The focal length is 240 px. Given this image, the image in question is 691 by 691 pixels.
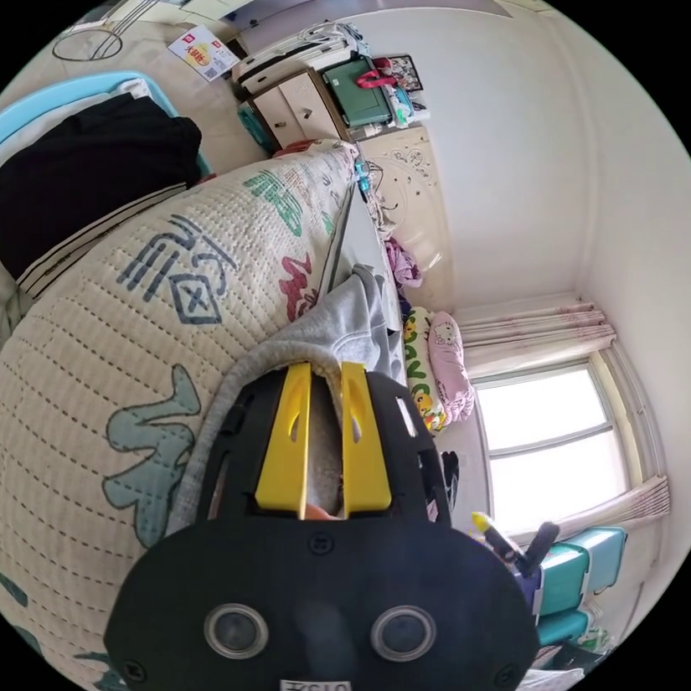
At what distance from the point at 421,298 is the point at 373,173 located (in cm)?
151.4

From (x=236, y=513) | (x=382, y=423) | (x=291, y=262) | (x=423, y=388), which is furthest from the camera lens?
(x=423, y=388)

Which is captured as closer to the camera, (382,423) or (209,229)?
(382,423)

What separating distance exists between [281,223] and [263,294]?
10.8 centimetres

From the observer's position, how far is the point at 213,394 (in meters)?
0.11

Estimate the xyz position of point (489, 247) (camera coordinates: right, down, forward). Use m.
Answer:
(1.476, -1.002, 2.042)

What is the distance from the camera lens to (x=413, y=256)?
7.112ft

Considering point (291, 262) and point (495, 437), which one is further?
point (495, 437)

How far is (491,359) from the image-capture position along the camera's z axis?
2.06 metres

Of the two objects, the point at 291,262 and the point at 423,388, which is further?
the point at 423,388

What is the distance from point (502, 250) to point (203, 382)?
2763mm

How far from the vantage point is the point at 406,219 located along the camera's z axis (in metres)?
1.89

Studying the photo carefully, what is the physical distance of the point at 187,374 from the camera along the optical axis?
97 millimetres

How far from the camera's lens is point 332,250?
392 millimetres

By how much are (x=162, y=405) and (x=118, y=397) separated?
20 mm

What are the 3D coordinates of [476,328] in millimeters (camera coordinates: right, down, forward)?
(1412, -190, 2312)

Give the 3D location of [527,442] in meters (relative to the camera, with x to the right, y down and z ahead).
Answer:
(1.711, 0.866, 1.699)

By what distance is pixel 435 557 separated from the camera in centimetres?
3.9

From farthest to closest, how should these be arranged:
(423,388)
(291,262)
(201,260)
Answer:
(423,388), (291,262), (201,260)

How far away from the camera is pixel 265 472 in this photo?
0.210ft

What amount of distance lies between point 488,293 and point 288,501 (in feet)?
9.81

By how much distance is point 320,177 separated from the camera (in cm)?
49.4

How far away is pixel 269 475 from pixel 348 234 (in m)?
0.53
